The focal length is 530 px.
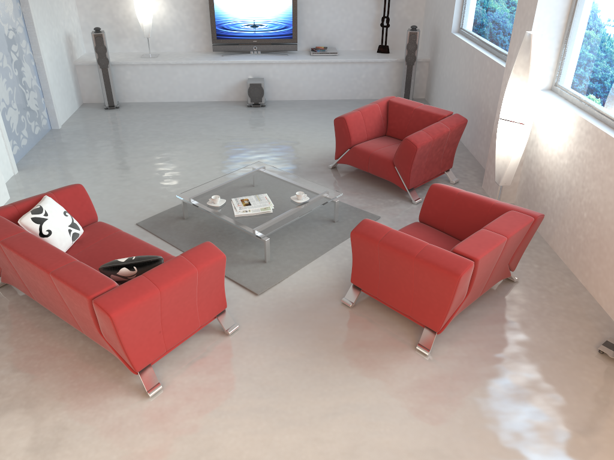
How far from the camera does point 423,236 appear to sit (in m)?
4.25

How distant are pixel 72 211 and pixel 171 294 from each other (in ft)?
5.08

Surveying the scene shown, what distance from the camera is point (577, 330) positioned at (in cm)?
388

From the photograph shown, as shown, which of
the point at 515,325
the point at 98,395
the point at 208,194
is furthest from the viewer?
the point at 208,194

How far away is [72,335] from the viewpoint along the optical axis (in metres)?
3.81

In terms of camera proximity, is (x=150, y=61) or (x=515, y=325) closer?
(x=515, y=325)

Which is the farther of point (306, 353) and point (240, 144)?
point (240, 144)

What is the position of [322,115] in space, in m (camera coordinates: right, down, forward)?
(0.24, -1.71, 7.97)

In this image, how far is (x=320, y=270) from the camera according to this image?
14.8 feet

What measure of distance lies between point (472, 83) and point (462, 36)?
92 centimetres

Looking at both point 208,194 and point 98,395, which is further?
point 208,194

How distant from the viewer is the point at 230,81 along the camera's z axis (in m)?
8.41

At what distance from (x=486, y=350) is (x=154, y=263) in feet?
7.62

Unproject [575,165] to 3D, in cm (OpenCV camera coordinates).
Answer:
(223, -54, 442)

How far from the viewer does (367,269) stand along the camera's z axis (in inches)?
155

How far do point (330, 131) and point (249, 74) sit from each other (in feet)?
6.27

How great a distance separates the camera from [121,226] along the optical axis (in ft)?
16.9

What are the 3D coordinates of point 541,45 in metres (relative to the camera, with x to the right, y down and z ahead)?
(1.92, -1.51, 4.36)

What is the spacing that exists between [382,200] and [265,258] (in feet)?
5.45

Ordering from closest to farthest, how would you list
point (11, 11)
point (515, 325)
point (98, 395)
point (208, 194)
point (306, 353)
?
1. point (98, 395)
2. point (306, 353)
3. point (515, 325)
4. point (208, 194)
5. point (11, 11)

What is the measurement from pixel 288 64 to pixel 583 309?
585cm

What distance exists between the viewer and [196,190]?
5150 mm

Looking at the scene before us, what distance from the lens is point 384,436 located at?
308cm
